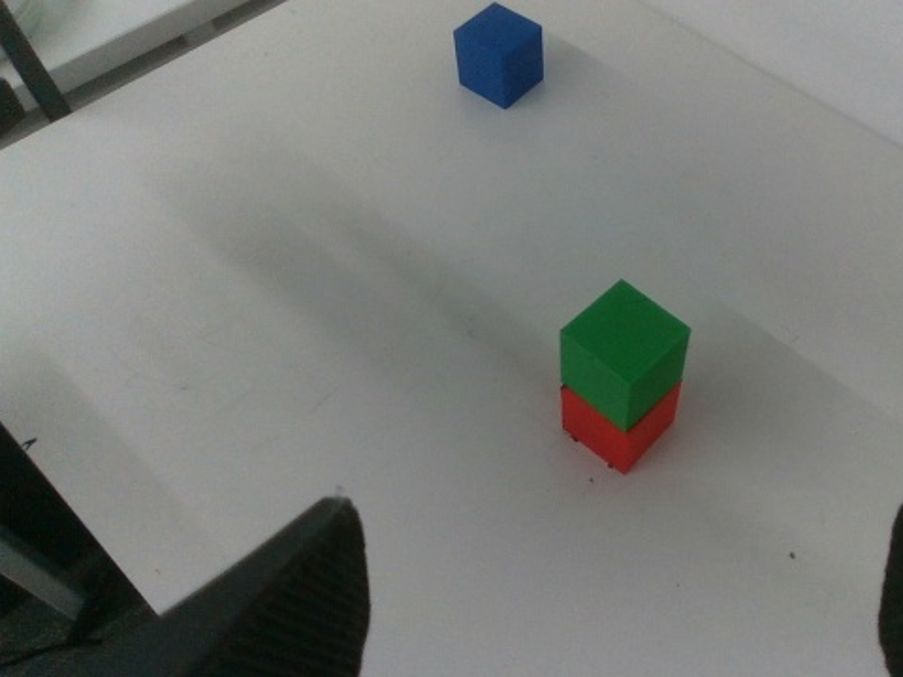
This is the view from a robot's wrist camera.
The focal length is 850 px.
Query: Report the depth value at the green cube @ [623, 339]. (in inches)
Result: It's about 17.0 in away.
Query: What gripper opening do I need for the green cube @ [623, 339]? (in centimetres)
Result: That'd be about 6.5 cm.
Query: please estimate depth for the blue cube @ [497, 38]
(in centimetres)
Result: Roughly 64.5 cm from the viewpoint.
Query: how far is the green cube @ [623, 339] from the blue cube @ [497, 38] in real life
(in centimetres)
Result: approx 32.3 cm
